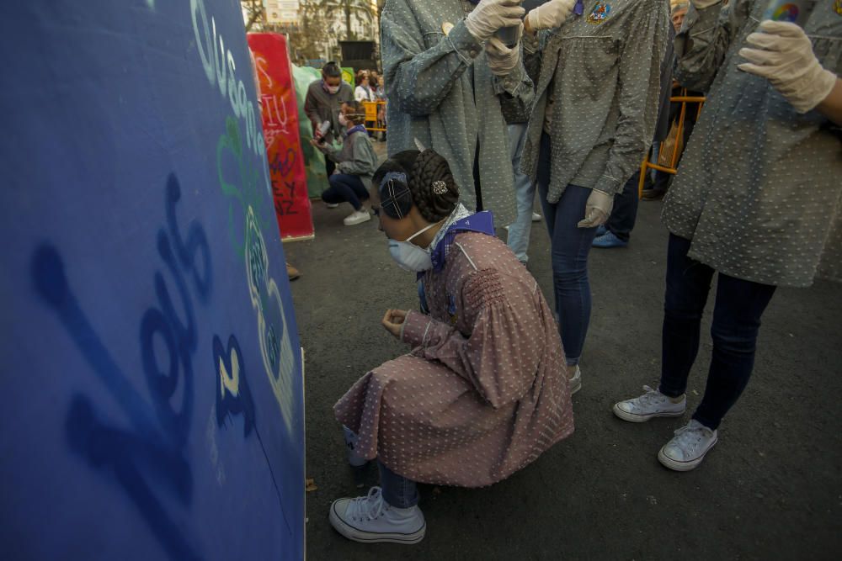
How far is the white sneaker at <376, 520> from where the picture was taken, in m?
1.53 metres
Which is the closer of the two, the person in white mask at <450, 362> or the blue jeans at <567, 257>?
The person in white mask
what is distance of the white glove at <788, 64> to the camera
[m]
1.16 metres
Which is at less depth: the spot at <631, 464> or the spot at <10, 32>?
The spot at <10, 32>
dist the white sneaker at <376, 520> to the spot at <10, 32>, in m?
1.33 metres
